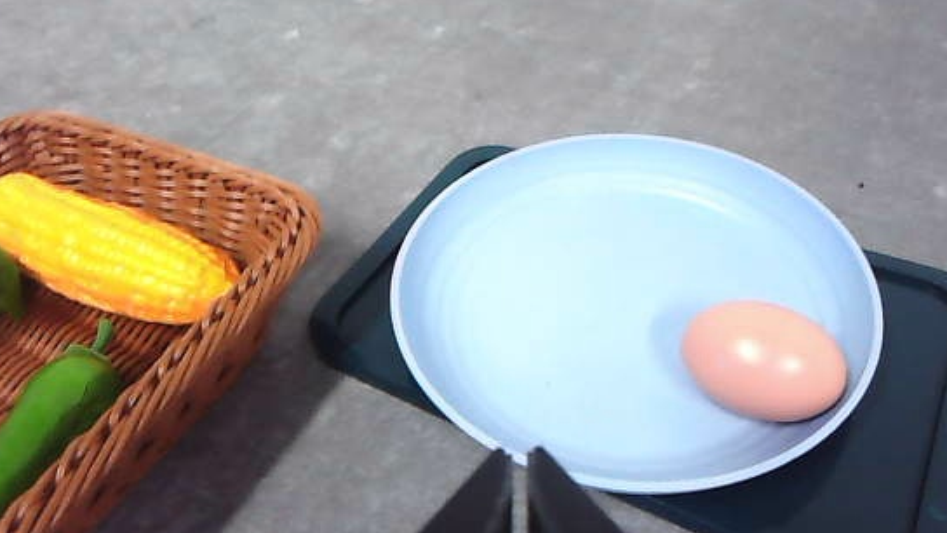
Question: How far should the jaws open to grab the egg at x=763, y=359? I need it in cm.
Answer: 4.2 centimeters

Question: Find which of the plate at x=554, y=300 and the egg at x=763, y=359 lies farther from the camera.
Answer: The plate

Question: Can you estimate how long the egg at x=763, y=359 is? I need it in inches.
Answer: 2.4 inches

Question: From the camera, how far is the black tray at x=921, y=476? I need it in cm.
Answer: 28.9 centimeters

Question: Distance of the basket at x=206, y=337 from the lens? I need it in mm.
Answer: 280 millimeters

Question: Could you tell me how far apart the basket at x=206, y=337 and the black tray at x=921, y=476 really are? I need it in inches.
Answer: 10.3 inches

